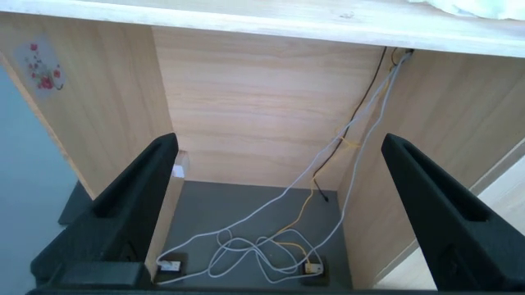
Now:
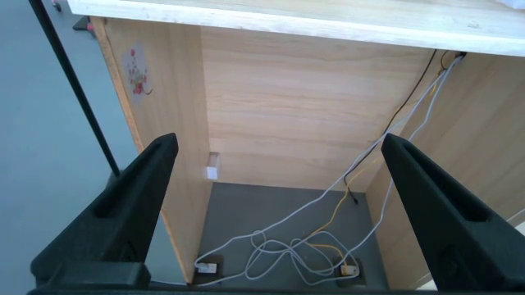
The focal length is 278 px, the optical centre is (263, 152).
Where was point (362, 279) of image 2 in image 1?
[326, 277]
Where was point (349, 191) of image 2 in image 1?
[319, 189]
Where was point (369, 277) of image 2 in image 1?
[333, 275]
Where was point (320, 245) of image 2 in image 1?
[285, 243]
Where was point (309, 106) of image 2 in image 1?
[268, 103]
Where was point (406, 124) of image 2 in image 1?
[366, 121]
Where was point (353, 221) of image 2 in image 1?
[322, 220]
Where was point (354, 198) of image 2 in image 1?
[325, 196]
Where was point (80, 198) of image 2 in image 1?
[49, 196]
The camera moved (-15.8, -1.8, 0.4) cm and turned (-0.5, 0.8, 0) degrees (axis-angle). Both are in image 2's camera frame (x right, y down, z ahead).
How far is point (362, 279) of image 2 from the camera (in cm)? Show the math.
In image 1: (326, 277)
Lens distortion: small
With the camera's turn undone = (326, 277) rotated by (0.5, -0.8, 0) degrees = (322, 274)
Disparity in x = 322 - 362 = -40 px
Pixels from centre = 322 - 263 = 59 px
Depth = (focal length * move right - pixels from centre * move ahead) / disparity = (278 * (-15.8) - 59 * 0.4) / (-40) = (-4392.4 - 23.6) / (-40) = -4416 / (-40) = 110.4 cm
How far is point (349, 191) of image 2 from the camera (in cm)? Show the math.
In image 1: (319, 189)
Lens distortion: small
With the camera's turn undone = (319, 189) rotated by (0.5, -0.8, 0) degrees = (315, 186)
Disparity in x = 315 - 349 = -34 px
Pixels from centre = 315 - 263 = 52 px
Depth = (focal length * move right - pixels from centre * move ahead) / disparity = (278 * (-15.8) - 52 * 0.4) / (-34) = (-4392.4 - 20.8) / (-34) = -4413.2 / (-34) = 129.8 cm
